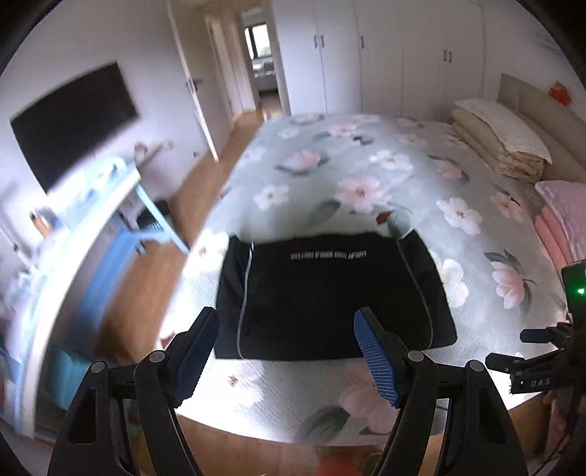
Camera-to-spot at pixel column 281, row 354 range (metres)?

approx. 0.42 metres

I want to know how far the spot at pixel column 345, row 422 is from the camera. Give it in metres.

approx. 0.36 metres

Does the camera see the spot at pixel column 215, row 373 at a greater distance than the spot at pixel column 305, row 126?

nope

